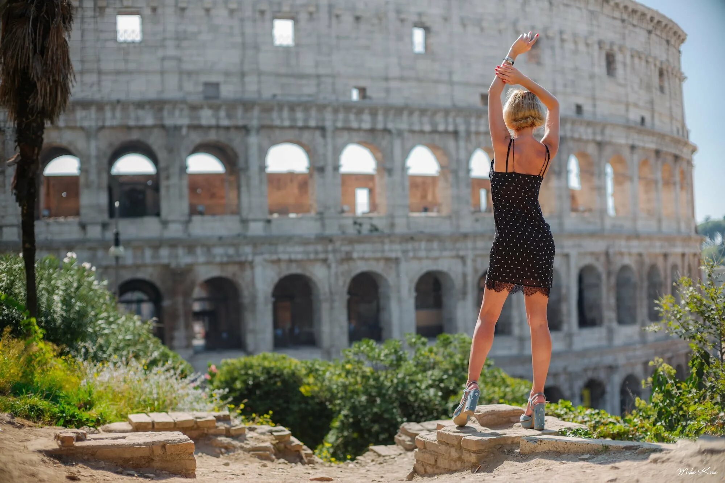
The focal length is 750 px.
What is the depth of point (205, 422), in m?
8.91
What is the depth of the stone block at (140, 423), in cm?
793.4
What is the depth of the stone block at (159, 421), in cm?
824.2
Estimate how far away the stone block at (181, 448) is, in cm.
674.6
